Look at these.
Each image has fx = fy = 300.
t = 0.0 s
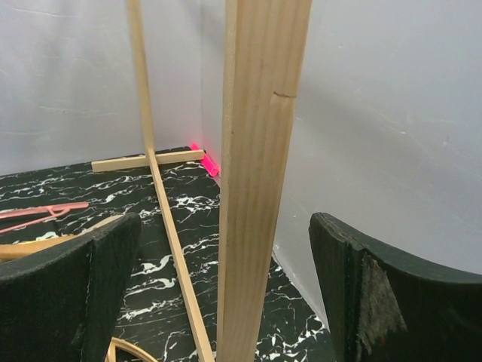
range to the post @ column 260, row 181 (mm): 115
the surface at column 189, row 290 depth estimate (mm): 417
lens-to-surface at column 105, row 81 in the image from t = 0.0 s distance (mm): 681
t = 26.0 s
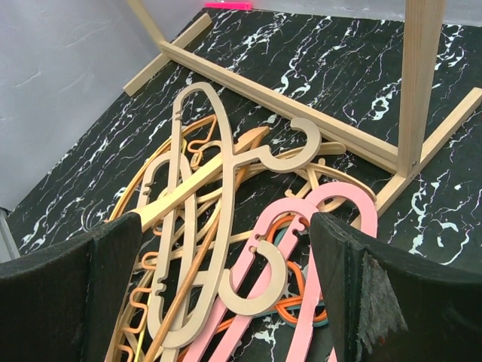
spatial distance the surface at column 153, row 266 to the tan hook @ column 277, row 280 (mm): 176
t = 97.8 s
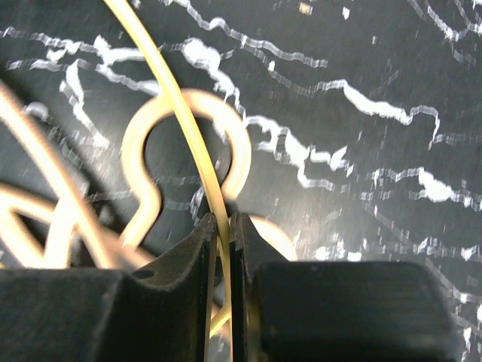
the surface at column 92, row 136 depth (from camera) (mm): 149
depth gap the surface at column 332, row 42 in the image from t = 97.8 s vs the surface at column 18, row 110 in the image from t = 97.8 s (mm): 24
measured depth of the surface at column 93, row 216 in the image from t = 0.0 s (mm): 572
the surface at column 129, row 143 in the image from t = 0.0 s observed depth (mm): 778
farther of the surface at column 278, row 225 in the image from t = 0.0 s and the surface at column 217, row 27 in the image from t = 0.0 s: surface at column 217, row 27 in the image from t = 0.0 s
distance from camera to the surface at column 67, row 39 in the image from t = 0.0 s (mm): 611
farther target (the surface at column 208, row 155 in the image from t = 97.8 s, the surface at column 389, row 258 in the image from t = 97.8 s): surface at column 389, row 258 in the image from t = 97.8 s
